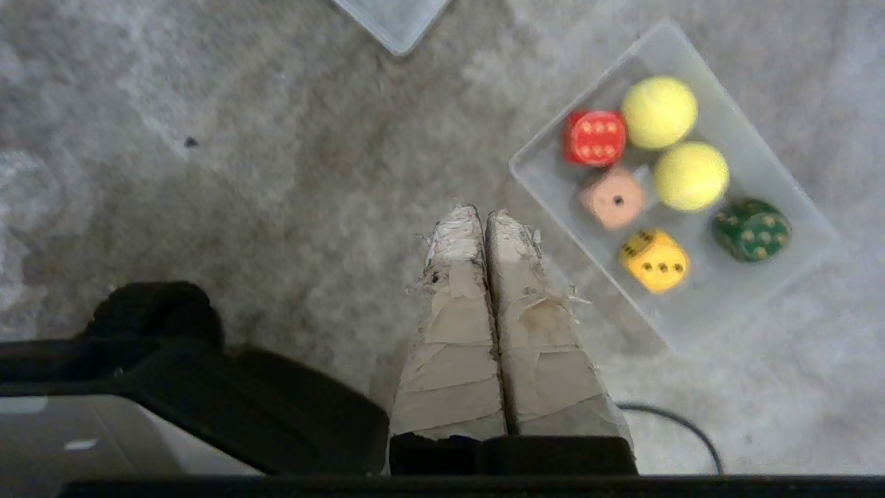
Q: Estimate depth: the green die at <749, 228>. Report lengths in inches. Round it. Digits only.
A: 16
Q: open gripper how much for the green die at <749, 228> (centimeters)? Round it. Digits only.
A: 6
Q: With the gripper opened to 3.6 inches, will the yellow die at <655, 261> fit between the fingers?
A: Yes
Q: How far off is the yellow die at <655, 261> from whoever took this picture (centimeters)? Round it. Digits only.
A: 43
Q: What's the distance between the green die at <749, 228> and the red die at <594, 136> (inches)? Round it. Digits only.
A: 7
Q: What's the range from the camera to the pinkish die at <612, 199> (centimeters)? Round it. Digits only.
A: 41
